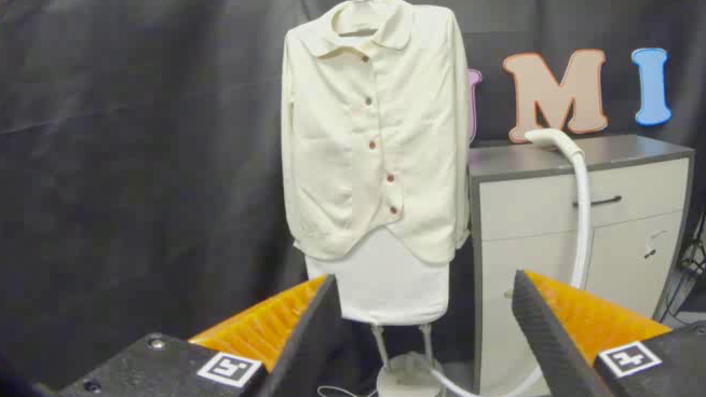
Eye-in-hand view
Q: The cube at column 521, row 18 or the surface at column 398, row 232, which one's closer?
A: No cube in this image
Q: Find a square black-and-white marker tag. Give the pixel, then the depth in cm.
A: column 232, row 369, 8.1 centimetres
